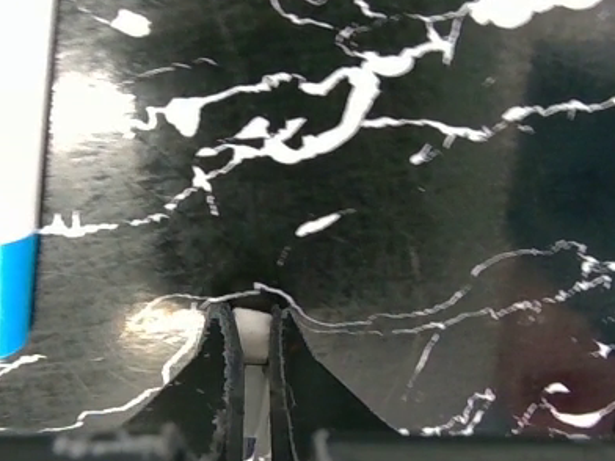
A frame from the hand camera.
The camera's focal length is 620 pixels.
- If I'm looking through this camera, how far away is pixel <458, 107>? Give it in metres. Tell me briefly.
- The camera is separated from pixel <458, 107> by 0.137 metres.
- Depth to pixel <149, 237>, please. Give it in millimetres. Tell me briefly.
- The estimated depth of pixel <149, 237> from the camera is 141 millimetres.
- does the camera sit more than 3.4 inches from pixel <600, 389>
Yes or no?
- yes
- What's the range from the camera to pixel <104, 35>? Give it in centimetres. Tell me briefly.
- Pixel <104, 35> lies at roughly 12.2 centimetres from the camera.
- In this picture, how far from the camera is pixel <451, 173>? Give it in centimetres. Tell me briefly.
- The camera is separated from pixel <451, 173> by 14.4 centimetres.
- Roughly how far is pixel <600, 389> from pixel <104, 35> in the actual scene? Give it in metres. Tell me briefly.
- distance from pixel <600, 389> to pixel <104, 35> is roughly 0.158 metres
